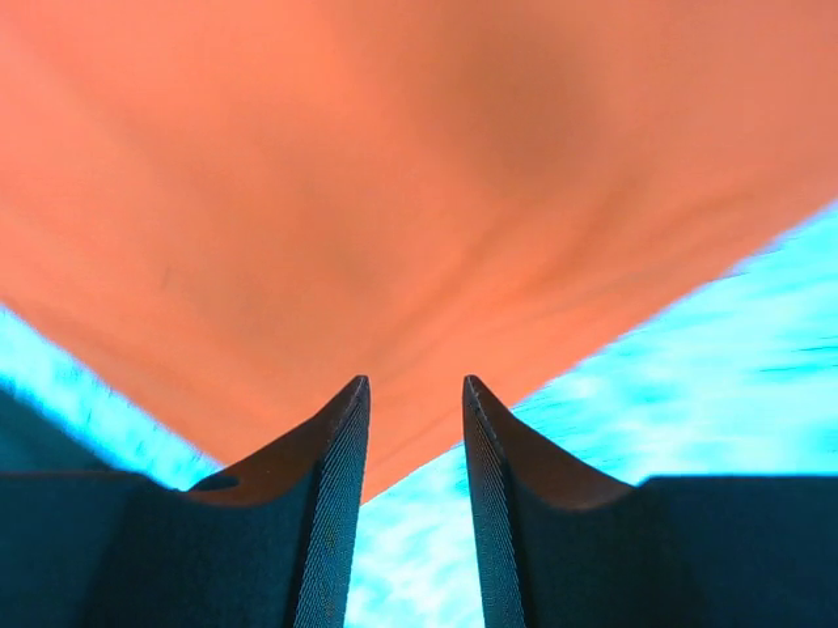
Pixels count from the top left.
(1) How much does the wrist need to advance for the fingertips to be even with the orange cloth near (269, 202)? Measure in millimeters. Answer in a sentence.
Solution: Looking down the gripper's axis, the fingertips are behind the orange cloth near (269, 202) by 101 millimeters.
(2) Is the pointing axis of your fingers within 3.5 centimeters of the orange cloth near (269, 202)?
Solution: no
